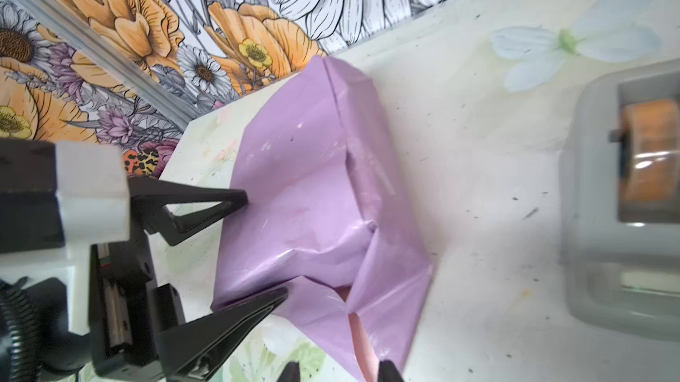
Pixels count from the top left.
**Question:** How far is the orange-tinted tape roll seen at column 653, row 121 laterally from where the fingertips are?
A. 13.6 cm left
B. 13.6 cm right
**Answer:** B

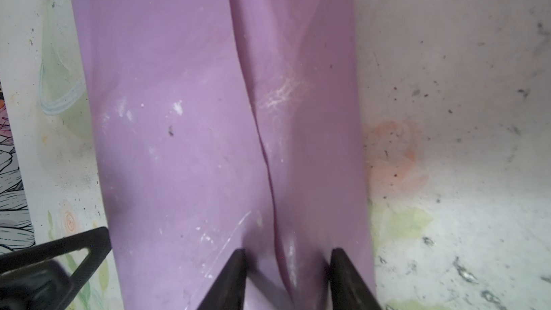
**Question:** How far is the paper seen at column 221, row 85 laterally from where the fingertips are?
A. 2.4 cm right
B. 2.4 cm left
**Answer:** B

